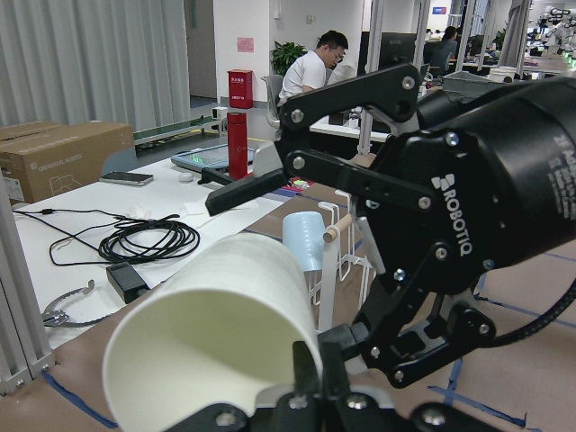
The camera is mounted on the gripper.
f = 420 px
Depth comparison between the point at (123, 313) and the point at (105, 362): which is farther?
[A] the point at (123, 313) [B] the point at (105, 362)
[A] the point at (123, 313)
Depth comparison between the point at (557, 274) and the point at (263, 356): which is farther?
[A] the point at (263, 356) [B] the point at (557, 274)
[B] the point at (557, 274)
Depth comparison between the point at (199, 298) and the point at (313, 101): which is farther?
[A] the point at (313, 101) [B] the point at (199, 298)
[B] the point at (199, 298)
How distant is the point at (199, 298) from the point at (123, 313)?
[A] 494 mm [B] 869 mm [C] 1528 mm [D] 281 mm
[A] 494 mm
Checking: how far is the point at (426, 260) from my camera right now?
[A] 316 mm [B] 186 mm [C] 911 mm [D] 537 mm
[B] 186 mm
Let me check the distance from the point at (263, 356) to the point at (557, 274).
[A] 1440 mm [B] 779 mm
[B] 779 mm
